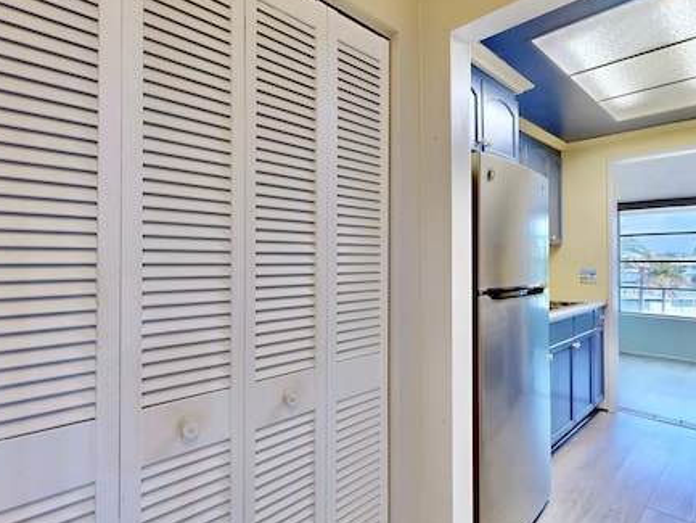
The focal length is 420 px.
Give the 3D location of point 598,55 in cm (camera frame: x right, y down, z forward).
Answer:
(121, -100, 205)

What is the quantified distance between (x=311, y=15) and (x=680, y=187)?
5.36 m

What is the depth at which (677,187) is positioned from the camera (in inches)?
191

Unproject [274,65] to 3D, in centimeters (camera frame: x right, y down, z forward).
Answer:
(-18, -49, 103)

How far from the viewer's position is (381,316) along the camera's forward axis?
135cm

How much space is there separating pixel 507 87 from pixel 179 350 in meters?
2.01

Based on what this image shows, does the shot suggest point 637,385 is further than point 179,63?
Yes

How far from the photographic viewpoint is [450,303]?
4.59 feet

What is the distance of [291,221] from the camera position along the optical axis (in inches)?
42.7

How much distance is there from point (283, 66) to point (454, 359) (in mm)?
1022

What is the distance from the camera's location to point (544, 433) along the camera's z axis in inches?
81.1

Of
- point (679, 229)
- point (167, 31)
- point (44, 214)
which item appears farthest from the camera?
point (679, 229)

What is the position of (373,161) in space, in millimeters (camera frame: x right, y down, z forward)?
(80, -314, 1319)

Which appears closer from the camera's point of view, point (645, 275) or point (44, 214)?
point (44, 214)

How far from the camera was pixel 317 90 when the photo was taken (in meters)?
1.14

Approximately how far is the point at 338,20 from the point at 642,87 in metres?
2.14

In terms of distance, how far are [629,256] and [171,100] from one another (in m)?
6.30

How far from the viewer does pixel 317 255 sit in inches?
45.1

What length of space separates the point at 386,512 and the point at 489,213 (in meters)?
1.11

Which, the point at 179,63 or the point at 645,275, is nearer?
the point at 179,63

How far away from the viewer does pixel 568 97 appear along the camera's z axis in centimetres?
255

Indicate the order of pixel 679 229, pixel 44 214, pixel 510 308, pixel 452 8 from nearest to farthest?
1. pixel 44 214
2. pixel 452 8
3. pixel 510 308
4. pixel 679 229

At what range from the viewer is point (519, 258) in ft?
5.96
